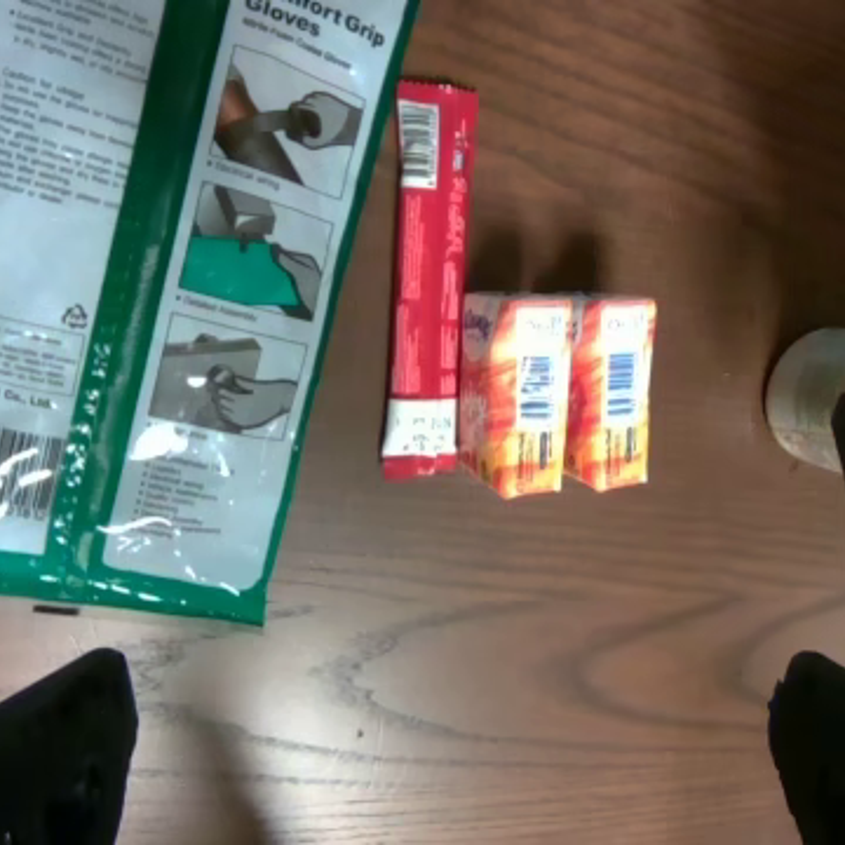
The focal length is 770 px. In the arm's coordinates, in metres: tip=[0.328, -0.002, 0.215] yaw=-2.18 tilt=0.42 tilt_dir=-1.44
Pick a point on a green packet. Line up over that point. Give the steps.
Green packet: pixel (142, 278)
Going straight down, the gripper lands at: (272, 419)
Gap right in the picture ~ -0.043 m
Gap up in the picture ~ 0.053 m
Picture right, in the arm's axes = (cos(yaw), sin(yaw)) = (cos(-2.18), sin(-2.18)) = (-0.572, -0.820)
Picture up, in the arm's axes = (-sin(yaw), cos(yaw)) = (0.820, -0.572)
Move = gap right * picture right + gap up * picture up = -0.043 * (-0.572, -0.820) + 0.053 * (0.820, -0.572) = (0.068, 0.005) m
New position = tip + move = (0.328, -0.002) + (0.068, 0.005) = (0.396, 0.003) m
Distance to move = sqrt(0.068**2 + 0.005**2) = 0.068 m
Lined up before the move (within 0.02 m)? 0.068 >= 0.02, so no
